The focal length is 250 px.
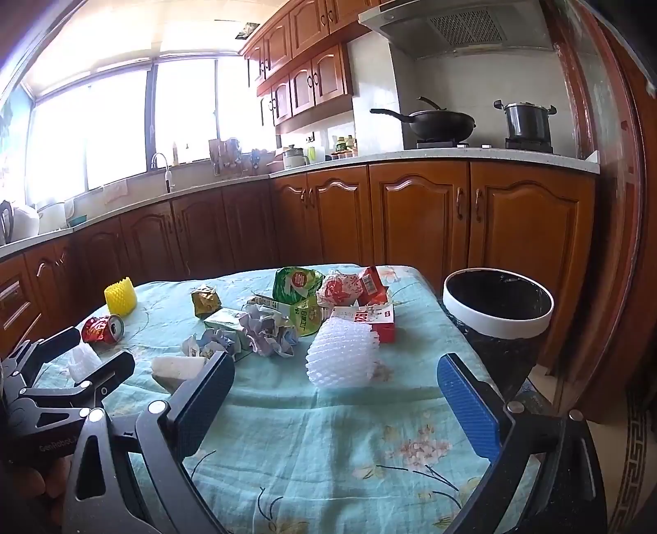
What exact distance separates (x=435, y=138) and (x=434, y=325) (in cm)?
96.9

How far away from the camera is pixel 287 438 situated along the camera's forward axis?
19.6 cm

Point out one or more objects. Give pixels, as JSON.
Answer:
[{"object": "white foam fruit net", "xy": [343, 355]}]

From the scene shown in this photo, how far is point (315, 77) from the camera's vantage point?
4.348 feet

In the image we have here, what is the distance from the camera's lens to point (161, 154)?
147.2 centimetres

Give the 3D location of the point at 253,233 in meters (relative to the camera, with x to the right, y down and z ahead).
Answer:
(-0.563, -0.339, 1.694)

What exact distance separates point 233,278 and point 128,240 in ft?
3.79

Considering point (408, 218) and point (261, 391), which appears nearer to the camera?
point (261, 391)

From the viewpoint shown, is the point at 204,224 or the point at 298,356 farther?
the point at 204,224

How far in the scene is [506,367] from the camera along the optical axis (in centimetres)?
28.5

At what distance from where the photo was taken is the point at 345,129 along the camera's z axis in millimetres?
1691

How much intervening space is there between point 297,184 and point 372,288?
125.3 centimetres

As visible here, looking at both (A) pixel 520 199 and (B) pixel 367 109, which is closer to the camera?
(A) pixel 520 199

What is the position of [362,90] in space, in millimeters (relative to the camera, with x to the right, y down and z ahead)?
(170, -1125, 1177)

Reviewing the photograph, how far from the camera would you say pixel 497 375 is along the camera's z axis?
0.29m

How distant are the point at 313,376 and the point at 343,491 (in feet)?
0.37

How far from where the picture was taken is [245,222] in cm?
164.0

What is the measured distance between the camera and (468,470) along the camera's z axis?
0.454 feet
